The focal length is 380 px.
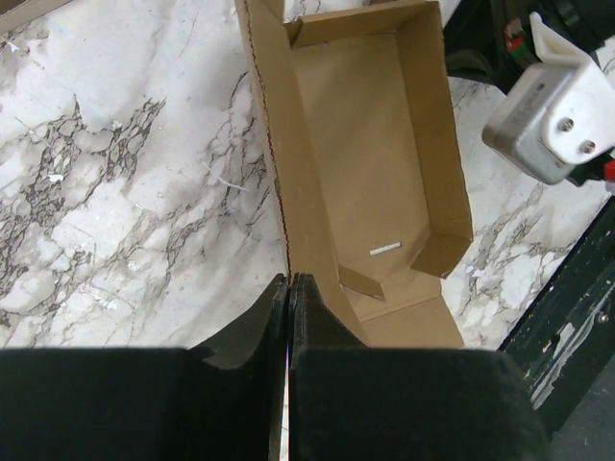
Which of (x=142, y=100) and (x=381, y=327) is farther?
(x=381, y=327)

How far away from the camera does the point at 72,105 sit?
0.256m

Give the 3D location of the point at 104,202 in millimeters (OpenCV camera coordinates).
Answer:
(-149, -24, 269)

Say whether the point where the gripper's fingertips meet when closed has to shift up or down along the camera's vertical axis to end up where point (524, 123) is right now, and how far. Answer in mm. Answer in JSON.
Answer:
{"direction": "up", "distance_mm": 67}

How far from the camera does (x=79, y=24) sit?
251 mm

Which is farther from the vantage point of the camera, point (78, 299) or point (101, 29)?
point (78, 299)

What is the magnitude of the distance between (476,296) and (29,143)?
385mm

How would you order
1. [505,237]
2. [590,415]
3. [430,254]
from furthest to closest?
[590,415] > [505,237] > [430,254]

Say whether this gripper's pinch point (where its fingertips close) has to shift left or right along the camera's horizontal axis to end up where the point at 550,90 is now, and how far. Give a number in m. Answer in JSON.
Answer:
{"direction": "right", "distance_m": 0.107}

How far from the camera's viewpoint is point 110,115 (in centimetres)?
26.3

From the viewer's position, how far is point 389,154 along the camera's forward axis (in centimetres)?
31.0

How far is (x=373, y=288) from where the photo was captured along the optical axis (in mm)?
315

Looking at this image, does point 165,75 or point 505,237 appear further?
point 505,237

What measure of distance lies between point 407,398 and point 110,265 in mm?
291

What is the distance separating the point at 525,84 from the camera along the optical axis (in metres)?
0.167

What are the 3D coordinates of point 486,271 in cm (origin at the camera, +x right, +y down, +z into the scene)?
(16.8, 3.4, 35.8)

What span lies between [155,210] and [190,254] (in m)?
0.041

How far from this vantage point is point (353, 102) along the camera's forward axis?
29.8 cm

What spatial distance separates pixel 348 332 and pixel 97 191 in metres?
0.248

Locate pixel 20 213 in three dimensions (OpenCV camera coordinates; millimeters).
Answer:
(-201, -15, 258)

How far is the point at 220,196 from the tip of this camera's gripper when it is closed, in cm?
16.0

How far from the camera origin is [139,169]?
0.272m

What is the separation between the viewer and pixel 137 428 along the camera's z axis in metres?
0.029

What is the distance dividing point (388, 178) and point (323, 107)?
0.078 m

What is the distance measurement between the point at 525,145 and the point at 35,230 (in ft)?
1.001

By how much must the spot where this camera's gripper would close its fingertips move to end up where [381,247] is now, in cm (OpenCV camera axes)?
(6.6, -0.9, 17.0)

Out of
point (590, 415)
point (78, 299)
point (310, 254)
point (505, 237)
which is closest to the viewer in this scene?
point (310, 254)
